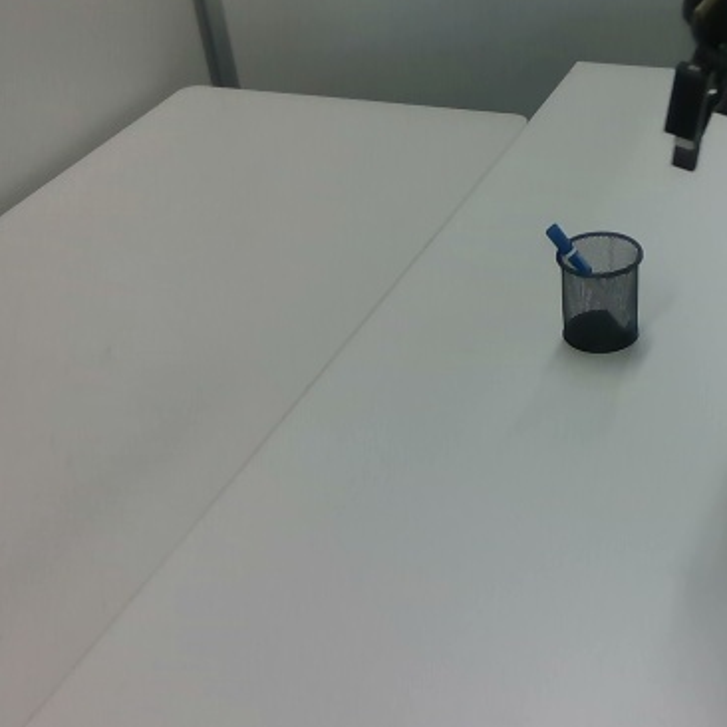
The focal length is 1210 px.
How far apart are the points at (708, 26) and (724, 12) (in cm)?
1.8
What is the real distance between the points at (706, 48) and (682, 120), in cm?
5.8
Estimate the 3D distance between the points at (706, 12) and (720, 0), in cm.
1.6
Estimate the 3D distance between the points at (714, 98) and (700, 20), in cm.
6.5
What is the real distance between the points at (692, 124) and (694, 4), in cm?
9.0
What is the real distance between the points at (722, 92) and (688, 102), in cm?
4.0
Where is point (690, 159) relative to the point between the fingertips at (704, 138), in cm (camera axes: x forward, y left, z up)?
-4.4, 1.9, -2.7
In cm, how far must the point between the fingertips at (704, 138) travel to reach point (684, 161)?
5.7
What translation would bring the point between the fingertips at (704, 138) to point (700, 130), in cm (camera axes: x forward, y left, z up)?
-7.1, 1.5, -0.8
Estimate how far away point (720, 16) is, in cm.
92.5
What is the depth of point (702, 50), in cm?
95.0
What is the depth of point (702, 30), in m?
0.940
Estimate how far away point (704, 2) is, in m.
0.925
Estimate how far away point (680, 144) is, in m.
0.995
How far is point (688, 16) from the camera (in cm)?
94.7
